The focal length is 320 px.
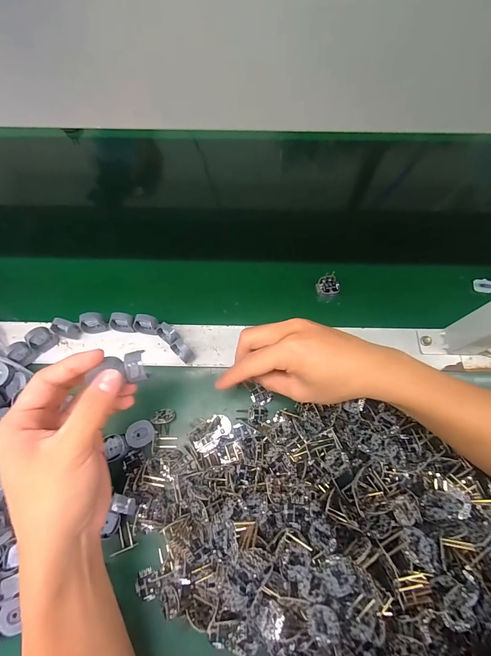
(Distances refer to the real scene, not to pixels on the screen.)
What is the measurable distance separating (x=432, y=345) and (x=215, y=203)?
0.748 meters

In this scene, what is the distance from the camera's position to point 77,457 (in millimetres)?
209

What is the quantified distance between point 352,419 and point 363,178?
58.0 centimetres

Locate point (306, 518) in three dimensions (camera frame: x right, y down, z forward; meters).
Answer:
(0.053, 0.163, 0.273)

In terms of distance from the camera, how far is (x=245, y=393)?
35.2cm

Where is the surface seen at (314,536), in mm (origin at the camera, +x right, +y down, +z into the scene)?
(54, 161, 247)

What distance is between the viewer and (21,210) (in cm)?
73.5

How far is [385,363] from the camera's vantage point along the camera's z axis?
10.43 inches

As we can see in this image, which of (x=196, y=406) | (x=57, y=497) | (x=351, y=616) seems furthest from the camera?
(x=196, y=406)

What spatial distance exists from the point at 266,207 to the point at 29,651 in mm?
856

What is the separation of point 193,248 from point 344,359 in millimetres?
834

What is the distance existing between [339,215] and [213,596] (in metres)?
0.746

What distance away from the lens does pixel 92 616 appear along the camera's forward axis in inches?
8.59

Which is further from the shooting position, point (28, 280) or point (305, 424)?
point (28, 280)

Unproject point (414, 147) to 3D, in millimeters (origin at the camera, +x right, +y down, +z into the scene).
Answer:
(361, -386, 682)

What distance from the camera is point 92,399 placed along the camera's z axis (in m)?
0.219

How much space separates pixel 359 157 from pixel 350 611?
2.394 feet

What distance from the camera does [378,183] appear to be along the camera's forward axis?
71.3cm

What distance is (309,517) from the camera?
274mm

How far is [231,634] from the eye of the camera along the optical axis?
275 millimetres

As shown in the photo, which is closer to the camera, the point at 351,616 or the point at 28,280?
the point at 351,616

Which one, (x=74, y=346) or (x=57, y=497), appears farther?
(x=74, y=346)

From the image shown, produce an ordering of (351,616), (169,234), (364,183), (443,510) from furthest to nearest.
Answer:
1. (169,234)
2. (364,183)
3. (443,510)
4. (351,616)
